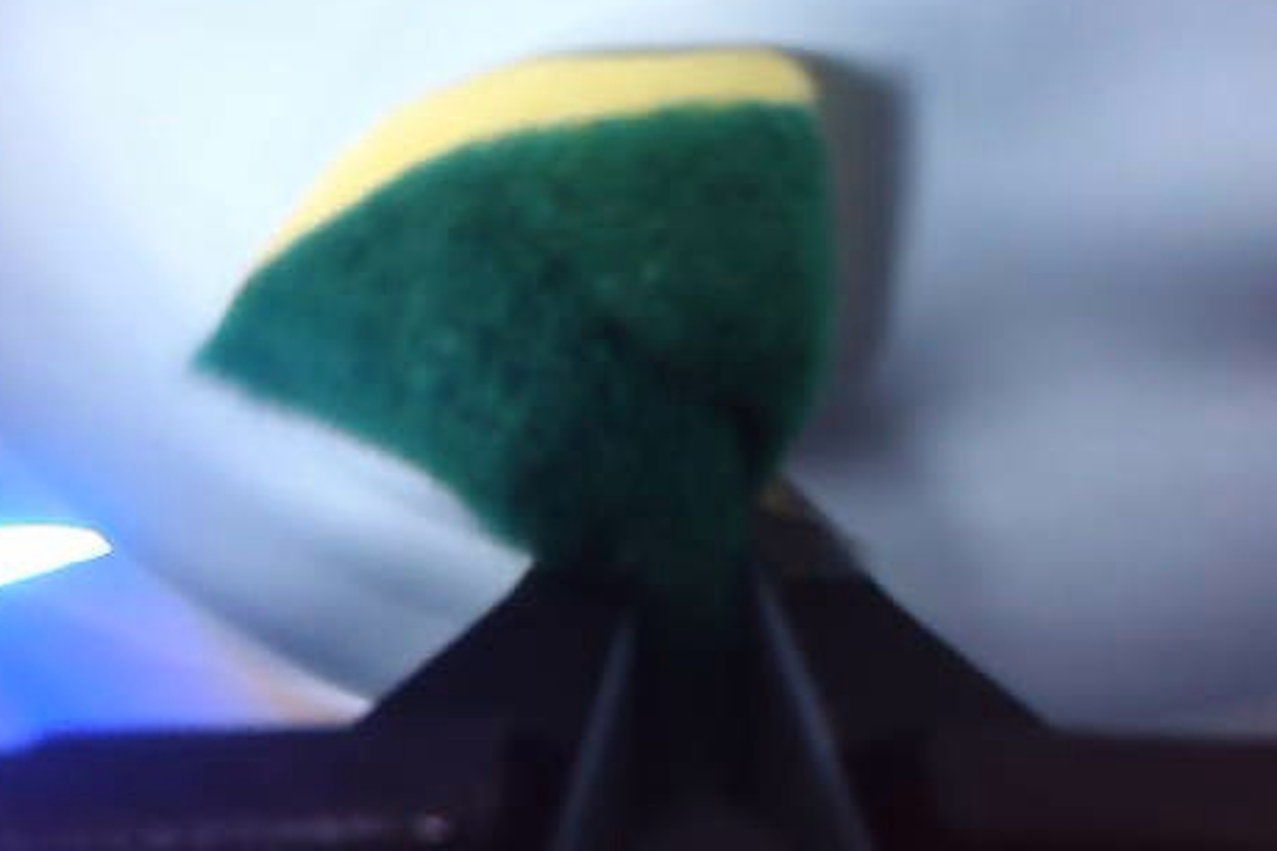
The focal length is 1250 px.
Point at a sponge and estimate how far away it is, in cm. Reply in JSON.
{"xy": [549, 290], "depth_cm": 11.9}
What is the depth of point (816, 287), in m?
0.13
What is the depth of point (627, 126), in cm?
12.6
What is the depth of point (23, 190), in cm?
15.0
